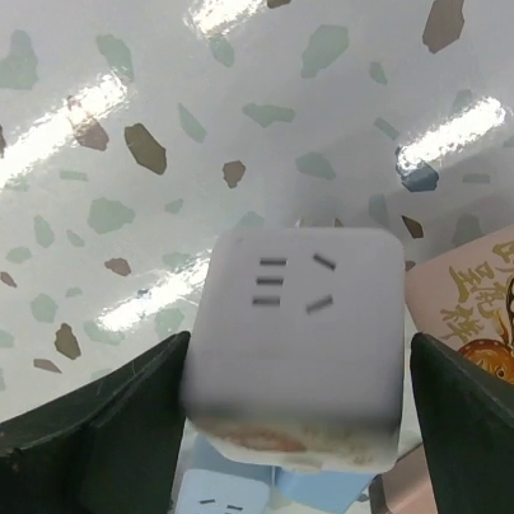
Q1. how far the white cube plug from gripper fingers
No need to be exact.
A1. 2 cm

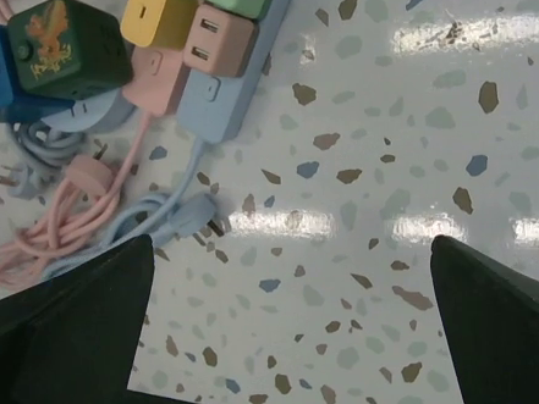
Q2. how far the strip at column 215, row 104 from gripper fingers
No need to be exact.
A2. 23 cm

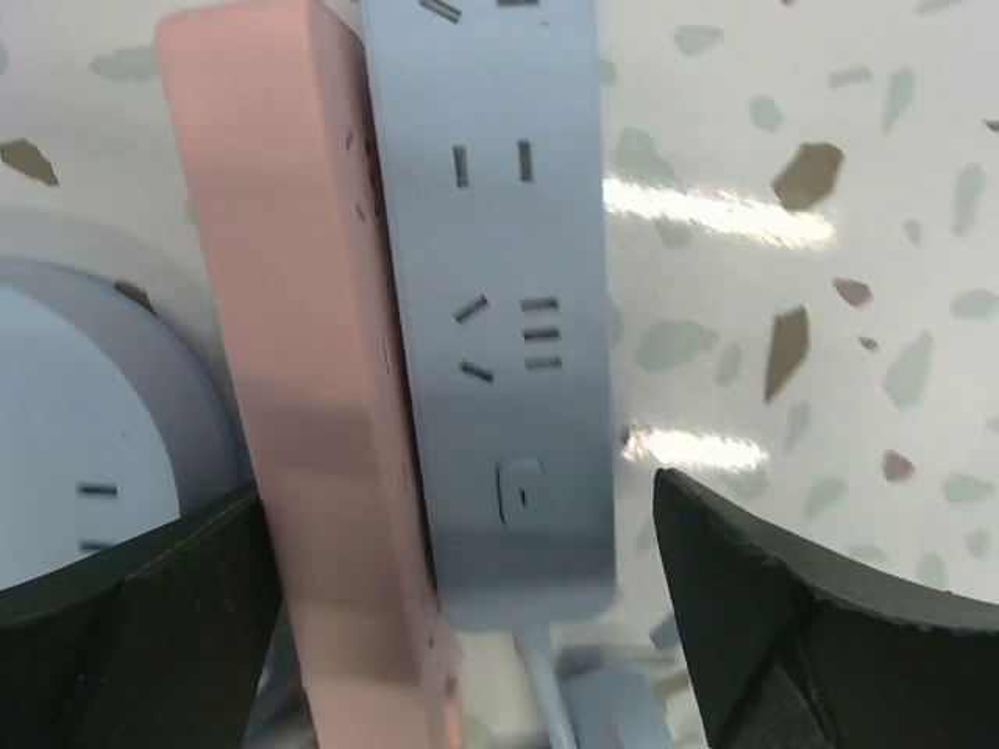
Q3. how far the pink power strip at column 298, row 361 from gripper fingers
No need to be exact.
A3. 6 cm

